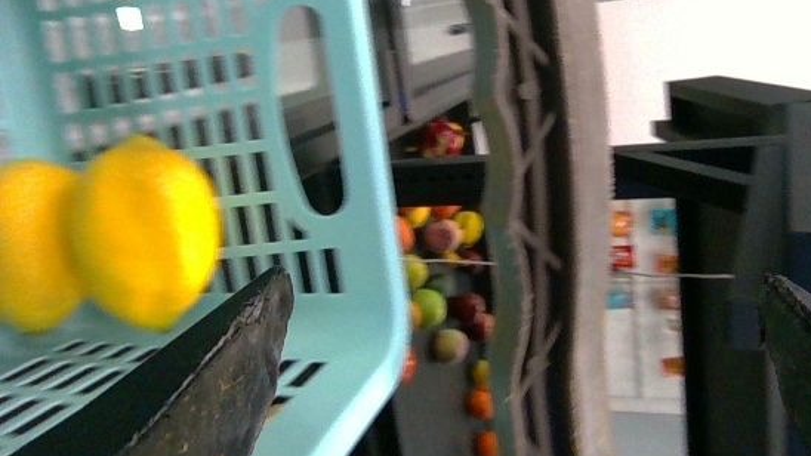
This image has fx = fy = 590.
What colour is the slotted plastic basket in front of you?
Pale blue-green

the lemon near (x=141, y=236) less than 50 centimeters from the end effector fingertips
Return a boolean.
true

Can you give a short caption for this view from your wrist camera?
Basket beside a table of colourful fruit

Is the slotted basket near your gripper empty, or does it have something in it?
It isn't empty, as there are yellow, rounded fruits in it.

